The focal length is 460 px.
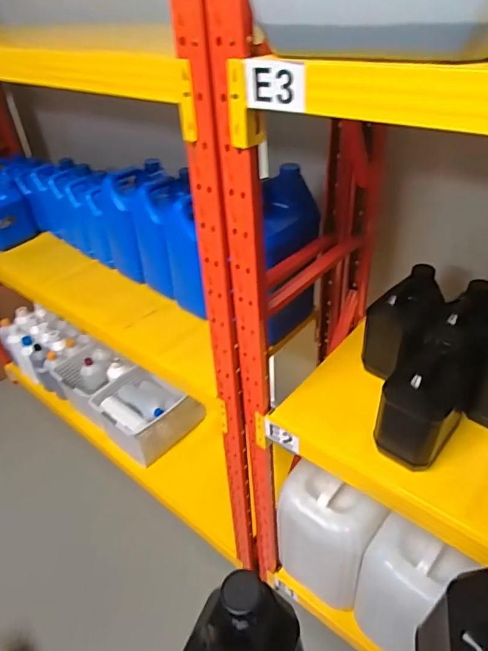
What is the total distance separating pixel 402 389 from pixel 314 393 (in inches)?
10.26

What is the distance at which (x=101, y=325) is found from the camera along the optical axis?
3.838 feet

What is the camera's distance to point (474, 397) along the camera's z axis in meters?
0.849

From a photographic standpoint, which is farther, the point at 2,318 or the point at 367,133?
the point at 2,318

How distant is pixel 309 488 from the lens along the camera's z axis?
1.073 meters

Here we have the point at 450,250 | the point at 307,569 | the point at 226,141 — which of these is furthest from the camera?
the point at 307,569

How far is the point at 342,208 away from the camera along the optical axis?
39.40 inches

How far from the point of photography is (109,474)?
2.360m

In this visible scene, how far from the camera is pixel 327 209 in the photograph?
101.2 centimetres

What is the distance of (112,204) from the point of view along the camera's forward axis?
3.860ft

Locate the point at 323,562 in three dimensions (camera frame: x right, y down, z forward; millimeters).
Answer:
(195, 582, 1133)

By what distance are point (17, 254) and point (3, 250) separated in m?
0.048

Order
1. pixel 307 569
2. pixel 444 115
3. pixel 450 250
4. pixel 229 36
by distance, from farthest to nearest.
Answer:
pixel 307 569, pixel 450 250, pixel 229 36, pixel 444 115

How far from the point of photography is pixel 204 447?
176.1cm

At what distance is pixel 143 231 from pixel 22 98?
1361 mm

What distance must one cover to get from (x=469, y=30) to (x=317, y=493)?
0.929 metres

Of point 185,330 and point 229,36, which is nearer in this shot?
point 229,36

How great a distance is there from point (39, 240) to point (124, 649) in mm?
1294

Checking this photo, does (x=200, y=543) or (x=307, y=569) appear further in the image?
(x=200, y=543)

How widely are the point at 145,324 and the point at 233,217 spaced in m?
0.558

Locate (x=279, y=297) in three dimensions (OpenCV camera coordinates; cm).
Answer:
(6.9, -5.4, 90.2)

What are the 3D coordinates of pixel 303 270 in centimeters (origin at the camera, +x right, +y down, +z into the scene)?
(12.6, -11.5, 96.9)

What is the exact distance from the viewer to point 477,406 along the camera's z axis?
84.5 centimetres
